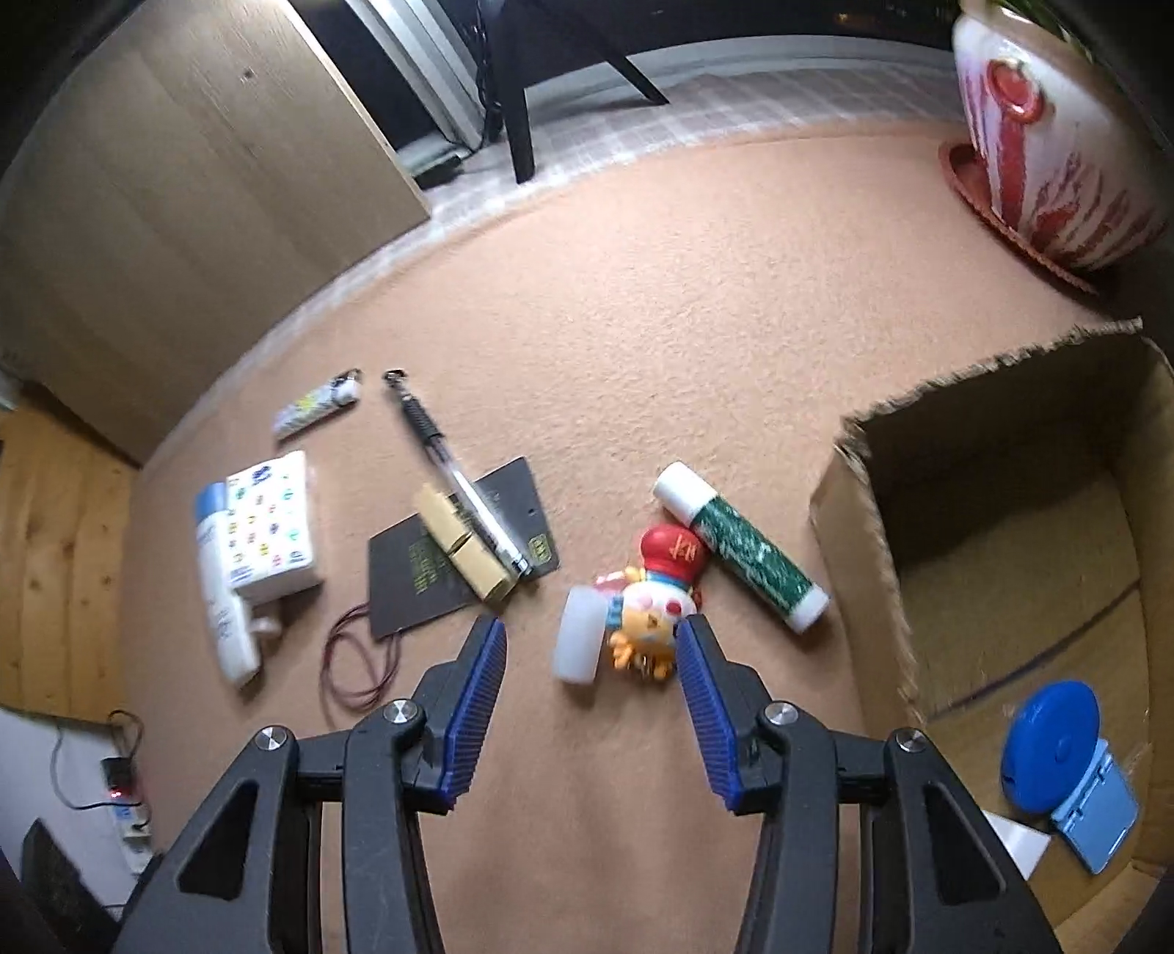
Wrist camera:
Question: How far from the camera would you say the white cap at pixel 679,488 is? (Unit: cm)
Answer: ~15.0 cm

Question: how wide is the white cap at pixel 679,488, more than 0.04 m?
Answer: no

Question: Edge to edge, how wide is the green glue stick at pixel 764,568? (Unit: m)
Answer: ~0.015 m

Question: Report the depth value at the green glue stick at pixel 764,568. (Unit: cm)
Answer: ~13.4 cm

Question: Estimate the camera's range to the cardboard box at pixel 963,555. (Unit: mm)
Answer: ~118 mm

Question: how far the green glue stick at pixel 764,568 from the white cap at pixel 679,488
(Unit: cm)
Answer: ~3.9 cm

